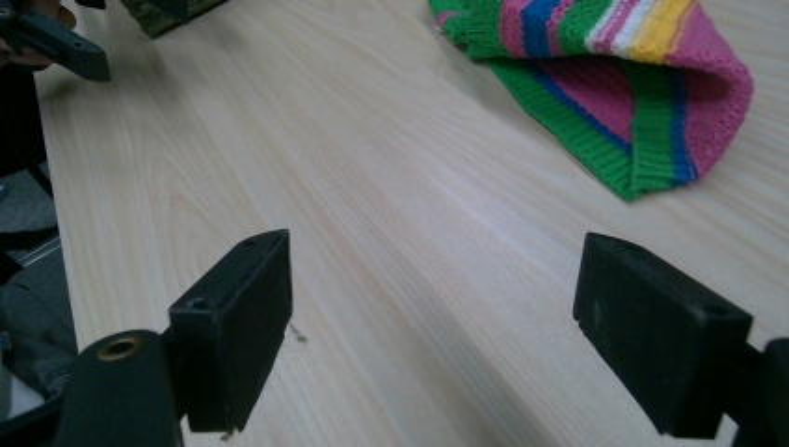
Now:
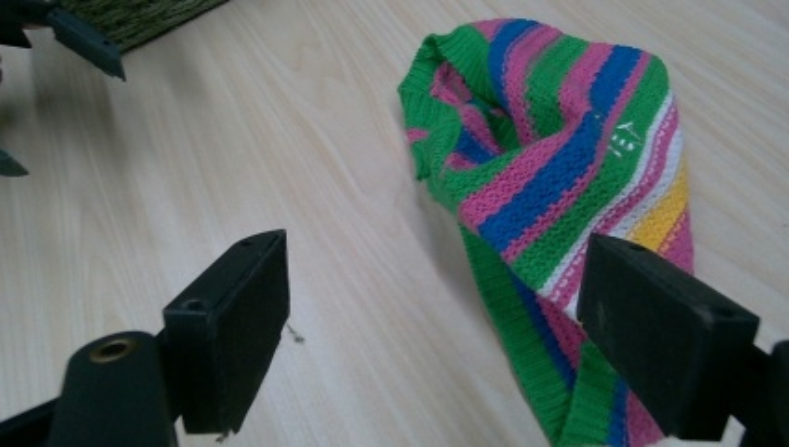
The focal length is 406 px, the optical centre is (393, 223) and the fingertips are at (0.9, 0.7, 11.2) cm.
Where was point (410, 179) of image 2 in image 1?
[445, 55]
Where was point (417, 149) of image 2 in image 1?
[449, 23]
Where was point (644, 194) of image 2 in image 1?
out of view
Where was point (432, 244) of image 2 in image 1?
[475, 92]
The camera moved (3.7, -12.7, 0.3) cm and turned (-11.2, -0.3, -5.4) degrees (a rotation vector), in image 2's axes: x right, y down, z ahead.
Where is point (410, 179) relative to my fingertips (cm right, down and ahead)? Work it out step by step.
Same point in image 1: (445, 55)
Lens distortion: small
Corrected for the turn = (445, 55) rotated by (11.2, 0.3, 5.4) degrees = (474, -41)
Shift in y = -41 - 179 = -220 px
Pixels from centre = -41 - 223 = -264 px
Depth = (focal length × move down - pixels from centre × move ahead) / shift = (406 × (-12.7) - (-264) × 0.3) / (-220) = (-5156.2 - (-79.2)) / (-220) = -5077 / (-220) = 23.1 cm
Right of the camera = (x - centre x) × depth / focal length = (410 - 393) × 23.1 / 406 = 1.0 cm
Down from the camera = (y - centre y) × depth / focal length = (179 - 223) × 23.1 / 406 = -2.5 cm
Offset = (right, down, depth) - fingertips = (1.0, -2.5, 23.1) - (0.9, 0.7, 11.2) = (0.1, -3.2, 11.9) cm
Would the fingertips close on that exact spot? no
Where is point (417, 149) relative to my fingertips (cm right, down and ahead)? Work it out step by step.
Same point in image 1: (449, 23)
Lens distortion: small
Corrected for the turn = (449, 23) rotated by (11.2, 0.3, 5.4) degrees = (484, -80)
Shift in y = -80 - 149 = -229 px
Pixels from centre = -80 - 223 = -303 px
Depth = (focal length × move down - pixels from centre × move ahead) / shift = (406 × (-12.7) - (-303) × 0.3) / (-229) = (-5156.2 - (-90.9)) / (-229) = -5065.3 / (-229) = 22.1 cm
Right of the camera = (x - centre x) × depth / focal length = (417 - 393) × 22.1 / 406 = 1.3 cm
Down from the camera = (y - centre y) × depth / focal length = (149 - 223) × 22.1 / 406 = -4.0 cm
Offset = (right, down, depth) - fingertips = (1.3, -4.0, 22.1) - (0.9, 0.7, 11.2) = (0.4, -4.7, 10.9) cm
Would the fingertips close on that exact spot? no
